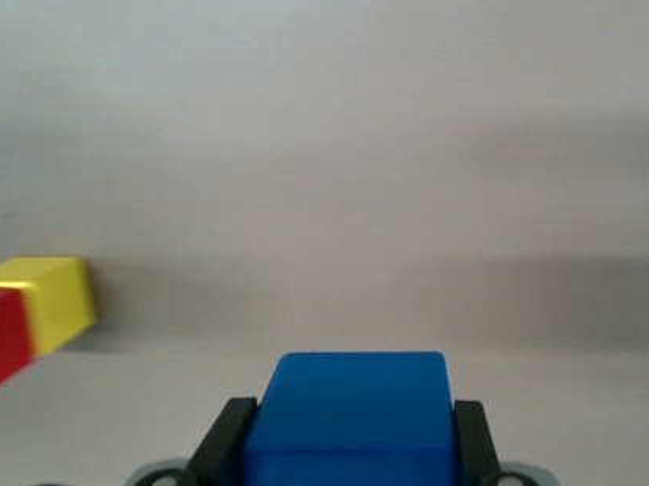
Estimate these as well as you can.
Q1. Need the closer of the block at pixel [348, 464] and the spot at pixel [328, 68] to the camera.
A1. block at pixel [348, 464]

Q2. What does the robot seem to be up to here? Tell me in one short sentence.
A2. It seems to be picking up or moving coloured blocks.

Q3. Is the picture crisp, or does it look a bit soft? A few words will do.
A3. A bit soft and blurry

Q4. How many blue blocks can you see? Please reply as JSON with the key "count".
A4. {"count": 1}

